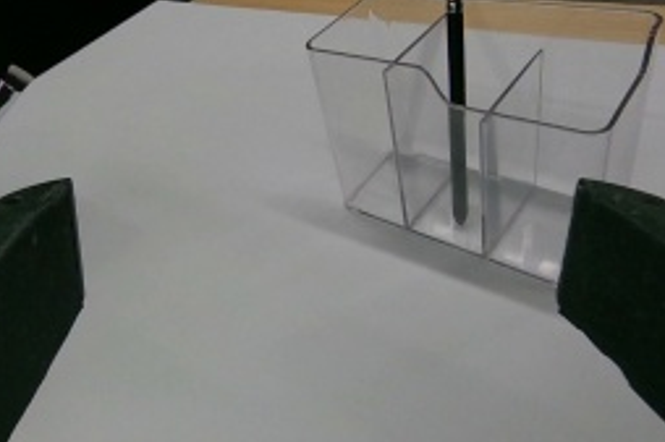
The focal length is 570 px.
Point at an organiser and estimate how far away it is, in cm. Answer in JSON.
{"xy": [556, 53], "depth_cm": 24.2}
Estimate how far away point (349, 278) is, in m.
0.276
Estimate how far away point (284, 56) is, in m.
0.478
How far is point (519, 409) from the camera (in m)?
0.208
